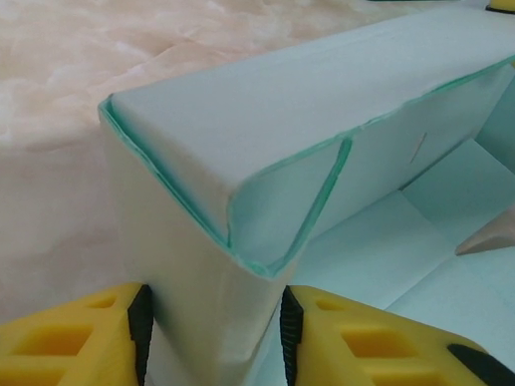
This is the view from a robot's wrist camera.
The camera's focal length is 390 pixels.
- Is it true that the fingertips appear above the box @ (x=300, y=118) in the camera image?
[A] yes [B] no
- B
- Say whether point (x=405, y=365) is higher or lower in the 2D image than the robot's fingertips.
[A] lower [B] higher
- A
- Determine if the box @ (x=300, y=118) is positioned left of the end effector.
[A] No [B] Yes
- A
